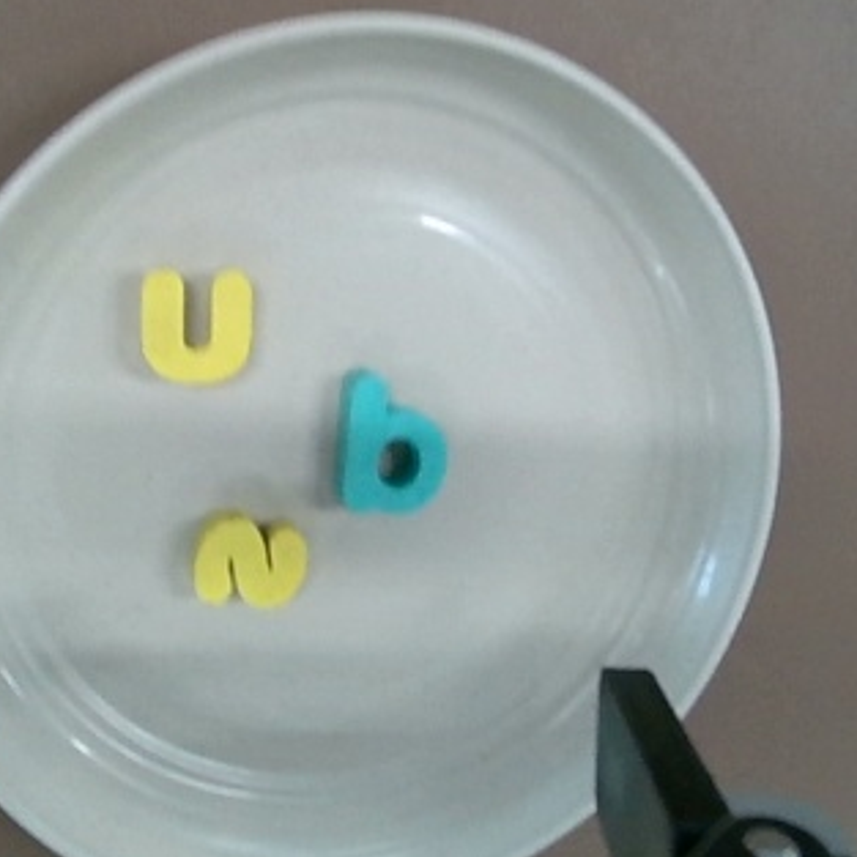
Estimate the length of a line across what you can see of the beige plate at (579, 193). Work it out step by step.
True size ≈ 19.6 cm
Opposite edges: (7, 812), (650, 120)
Size in pixels = sqrt((650 - 7)^2 + (812 - 120)^2) = 945 px
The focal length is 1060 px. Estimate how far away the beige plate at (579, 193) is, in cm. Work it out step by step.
Depth = focal length * true size / size in pixels = 1060 * 19.6 / 945 = 22.0 cm
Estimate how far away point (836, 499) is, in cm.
28.9
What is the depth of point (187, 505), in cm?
23.4
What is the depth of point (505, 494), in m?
0.255
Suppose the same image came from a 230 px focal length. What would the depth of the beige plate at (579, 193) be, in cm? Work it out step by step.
Depth = focal length * true size / size in pixels = 230 * 19.6 / 945 = 4.8 cm
